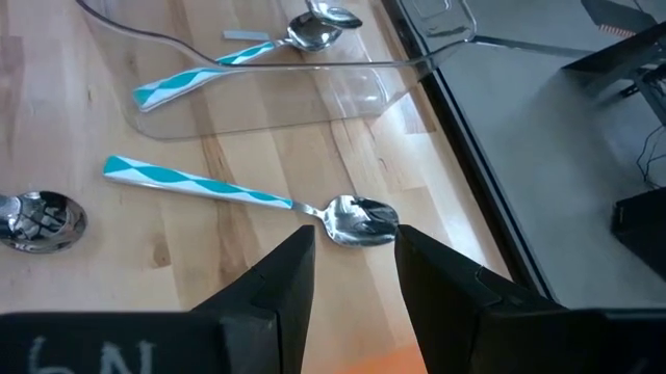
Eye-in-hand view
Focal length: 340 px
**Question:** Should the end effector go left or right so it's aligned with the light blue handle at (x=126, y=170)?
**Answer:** left

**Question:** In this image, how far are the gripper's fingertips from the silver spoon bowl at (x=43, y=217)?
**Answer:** 6.6 inches

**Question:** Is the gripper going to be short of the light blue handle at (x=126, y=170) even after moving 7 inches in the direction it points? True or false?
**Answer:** false

